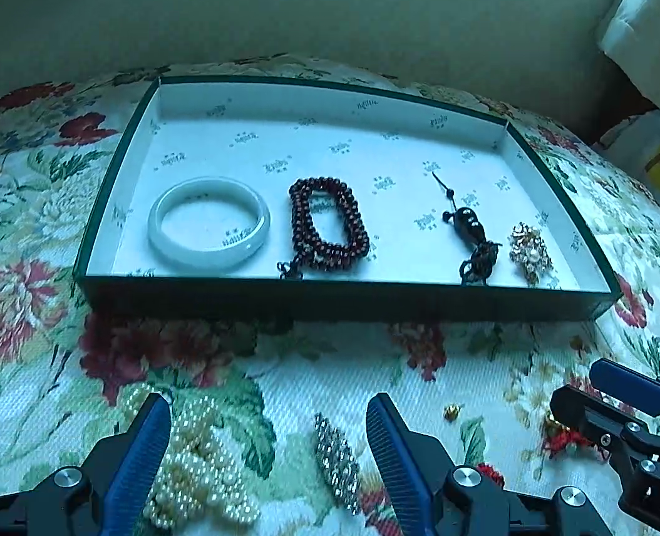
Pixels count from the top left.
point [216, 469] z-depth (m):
0.13
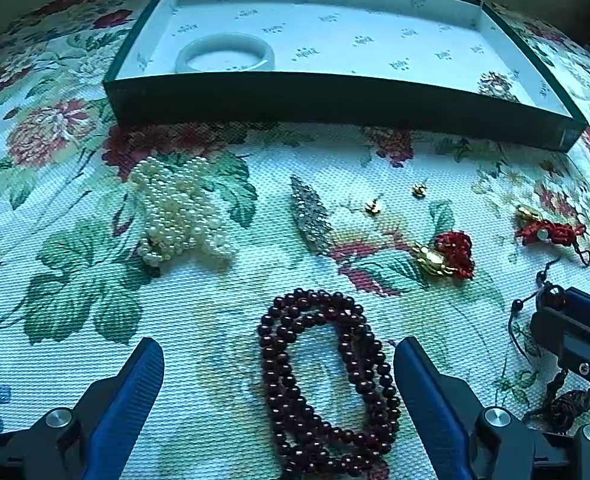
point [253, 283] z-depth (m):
0.16
